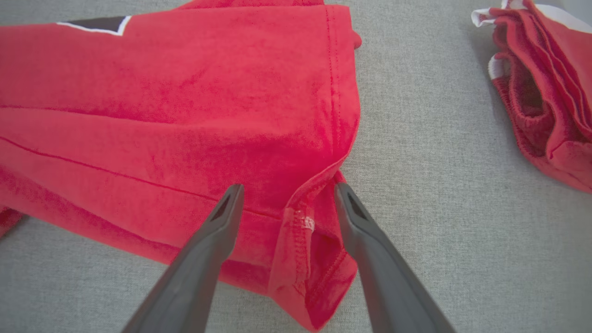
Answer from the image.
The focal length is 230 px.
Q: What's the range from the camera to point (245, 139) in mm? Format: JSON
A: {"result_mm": 141}
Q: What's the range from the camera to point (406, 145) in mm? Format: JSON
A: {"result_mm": 159}
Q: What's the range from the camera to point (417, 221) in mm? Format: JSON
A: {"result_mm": 150}
